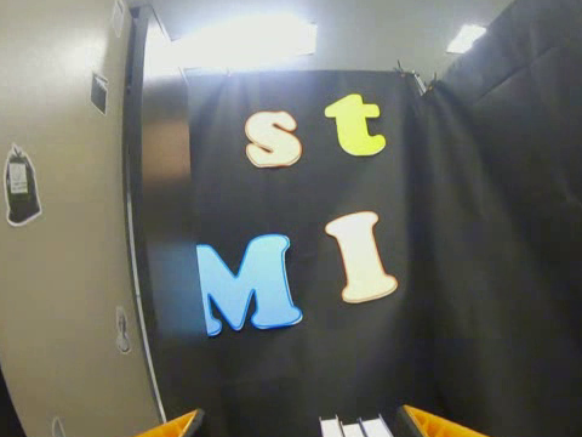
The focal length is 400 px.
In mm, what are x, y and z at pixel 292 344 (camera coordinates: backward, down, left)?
(-1026, 393, -4)

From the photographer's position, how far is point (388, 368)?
98.7 centimetres

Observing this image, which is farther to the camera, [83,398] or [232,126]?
[232,126]

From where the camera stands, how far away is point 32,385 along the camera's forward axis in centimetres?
17.5

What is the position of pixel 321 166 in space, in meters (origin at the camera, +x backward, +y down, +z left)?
(-1.239, -0.188, -0.099)

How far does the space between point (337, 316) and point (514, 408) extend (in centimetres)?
56.2

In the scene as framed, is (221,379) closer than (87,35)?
No

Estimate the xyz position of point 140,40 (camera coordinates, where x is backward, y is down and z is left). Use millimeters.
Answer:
(-426, -260, 193)

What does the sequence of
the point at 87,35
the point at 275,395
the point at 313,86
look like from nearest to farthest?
the point at 87,35
the point at 275,395
the point at 313,86

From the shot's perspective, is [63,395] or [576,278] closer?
[63,395]

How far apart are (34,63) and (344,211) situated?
1026 mm

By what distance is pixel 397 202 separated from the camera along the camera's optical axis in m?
1.190

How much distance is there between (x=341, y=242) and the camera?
1.134 metres

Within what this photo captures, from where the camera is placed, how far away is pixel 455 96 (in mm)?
1142

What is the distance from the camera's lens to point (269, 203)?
1.178m

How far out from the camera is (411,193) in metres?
1.204

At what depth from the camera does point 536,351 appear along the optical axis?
0.712 metres

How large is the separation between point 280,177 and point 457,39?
267.6cm

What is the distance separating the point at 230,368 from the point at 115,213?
79.5cm

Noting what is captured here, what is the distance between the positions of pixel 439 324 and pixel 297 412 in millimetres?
484

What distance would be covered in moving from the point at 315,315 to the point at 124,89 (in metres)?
0.847

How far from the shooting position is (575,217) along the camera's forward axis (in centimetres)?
67.2

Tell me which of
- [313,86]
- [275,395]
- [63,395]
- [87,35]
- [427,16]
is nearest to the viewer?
[63,395]
